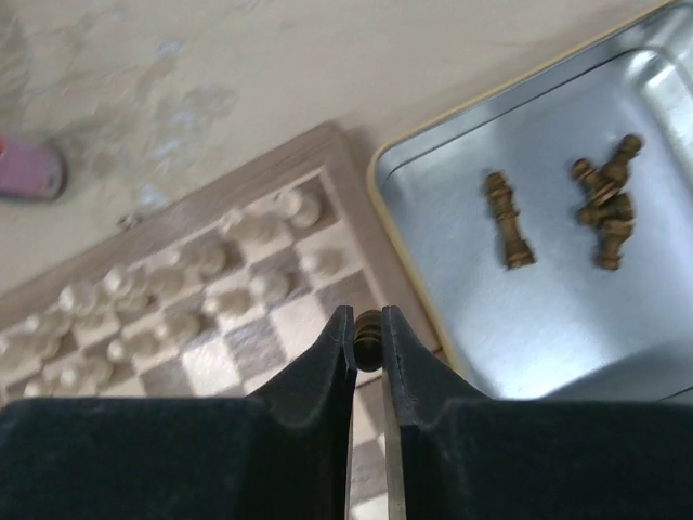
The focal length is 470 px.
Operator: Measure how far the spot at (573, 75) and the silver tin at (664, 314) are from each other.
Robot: Roughly 5.6 in
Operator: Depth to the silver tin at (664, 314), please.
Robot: Roughly 9.7 in
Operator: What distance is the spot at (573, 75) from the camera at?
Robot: Roughly 10.1 in
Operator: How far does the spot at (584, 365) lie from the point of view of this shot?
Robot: Roughly 10.0 in
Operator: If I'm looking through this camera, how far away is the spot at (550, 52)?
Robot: Roughly 10.6 in
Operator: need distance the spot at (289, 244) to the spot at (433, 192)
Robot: Roughly 3.5 in
